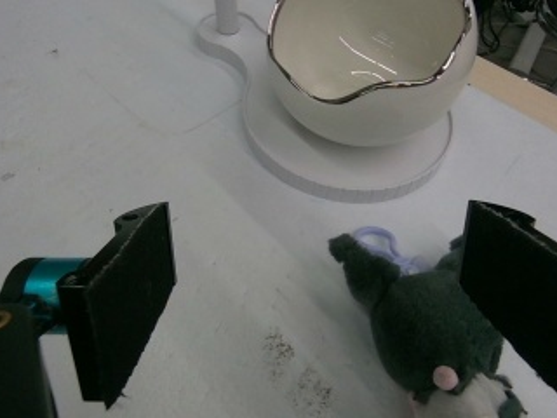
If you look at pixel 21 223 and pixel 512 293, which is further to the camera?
pixel 21 223

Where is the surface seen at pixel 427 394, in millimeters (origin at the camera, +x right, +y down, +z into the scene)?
(67, 84, 170)

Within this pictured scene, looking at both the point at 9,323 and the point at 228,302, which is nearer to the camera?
the point at 9,323

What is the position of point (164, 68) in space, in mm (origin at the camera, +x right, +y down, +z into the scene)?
(-102, -125, 336)

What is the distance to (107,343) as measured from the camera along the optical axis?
0.069 m

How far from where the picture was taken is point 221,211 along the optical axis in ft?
0.849

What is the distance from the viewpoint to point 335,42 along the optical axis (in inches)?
11.59

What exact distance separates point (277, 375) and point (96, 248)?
0.136 meters

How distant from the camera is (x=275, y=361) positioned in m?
0.208

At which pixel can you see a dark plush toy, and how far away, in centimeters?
[420, 328], 17.4 centimeters

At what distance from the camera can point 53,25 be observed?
0.365 m

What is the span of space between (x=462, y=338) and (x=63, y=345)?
8.05 inches

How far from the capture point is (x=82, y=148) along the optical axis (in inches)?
11.11

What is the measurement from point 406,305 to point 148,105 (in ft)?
0.821

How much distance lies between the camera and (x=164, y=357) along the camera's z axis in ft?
0.673

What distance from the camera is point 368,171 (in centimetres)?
26.9

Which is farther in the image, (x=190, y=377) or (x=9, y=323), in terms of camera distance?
(x=190, y=377)

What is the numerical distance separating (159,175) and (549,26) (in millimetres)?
961
